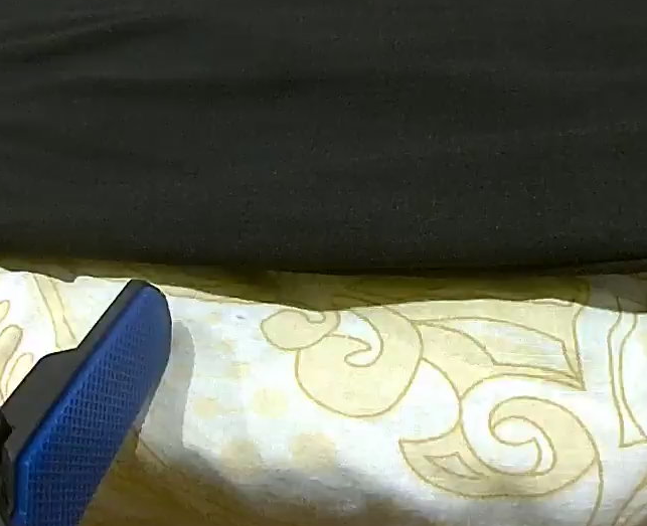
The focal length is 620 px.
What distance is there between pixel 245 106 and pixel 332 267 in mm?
65

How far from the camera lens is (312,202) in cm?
13.4

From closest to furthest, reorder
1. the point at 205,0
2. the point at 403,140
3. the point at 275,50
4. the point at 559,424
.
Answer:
the point at 559,424 < the point at 403,140 < the point at 275,50 < the point at 205,0

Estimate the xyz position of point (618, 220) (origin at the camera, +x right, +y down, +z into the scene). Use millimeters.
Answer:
(59, -7, 116)

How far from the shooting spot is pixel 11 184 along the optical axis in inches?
6.15

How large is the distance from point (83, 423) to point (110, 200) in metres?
0.072

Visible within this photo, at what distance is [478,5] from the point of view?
0.191m

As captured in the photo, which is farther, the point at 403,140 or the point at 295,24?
the point at 295,24

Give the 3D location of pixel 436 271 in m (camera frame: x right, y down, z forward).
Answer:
(0.022, 0.002, 0.123)

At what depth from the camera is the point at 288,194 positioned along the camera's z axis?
13.7cm

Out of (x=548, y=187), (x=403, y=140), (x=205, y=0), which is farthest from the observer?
(x=205, y=0)

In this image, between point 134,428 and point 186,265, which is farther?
point 186,265

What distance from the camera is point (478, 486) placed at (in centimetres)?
10.0

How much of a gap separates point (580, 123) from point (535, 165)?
2.3 cm

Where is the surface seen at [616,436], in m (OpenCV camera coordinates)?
(0.049, 0.033, 0.098)

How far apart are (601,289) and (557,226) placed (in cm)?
1.7

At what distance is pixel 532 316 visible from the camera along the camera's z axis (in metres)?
0.118

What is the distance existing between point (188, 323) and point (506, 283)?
0.215 ft

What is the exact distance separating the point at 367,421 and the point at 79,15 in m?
0.195

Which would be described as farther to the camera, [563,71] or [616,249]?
[563,71]

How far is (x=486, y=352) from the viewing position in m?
0.114

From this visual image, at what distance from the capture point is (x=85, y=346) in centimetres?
9.8

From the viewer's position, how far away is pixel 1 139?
0.562 ft
